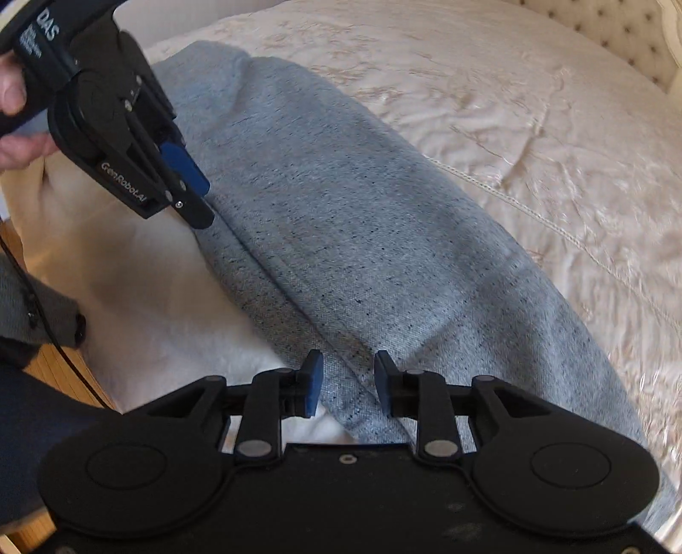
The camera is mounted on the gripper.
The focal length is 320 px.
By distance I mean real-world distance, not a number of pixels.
Calculate the distance from point (368, 79) to point (267, 119). Round it.
=> 14 centimeters
Calculate the distance from point (244, 76) to point (422, 129). Round it.
=> 24 centimeters
Calculate the distance from point (92, 191) to point (197, 116). Round it.
=> 14 centimeters
I'd like the distance from the camera to point (368, 79). Round it.
=> 32 centimeters
Depth comparison between point (267, 119) and point (244, 76): which is farther?
=> Point (244, 76)
